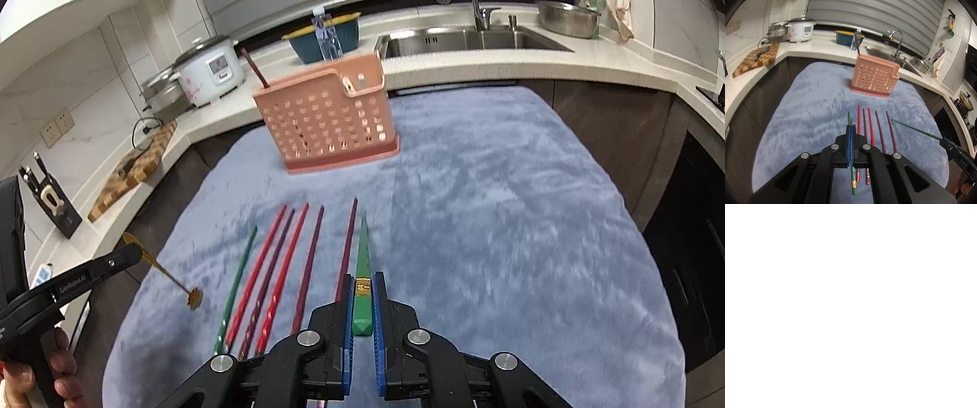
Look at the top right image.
Could you tell me how far apart the rice cooker at (801,30) and the green chopstick at (914,129) really are? [inches] 38 inches.
Compute the depth of point (925,122) in camera coordinates. [inches] 13 inches.
How far does point (802,77) lie from the point of view of this shot? [inches] 16 inches.
From the pink holder at (874,78), how far is point (925,122)? [inches] 12 inches.
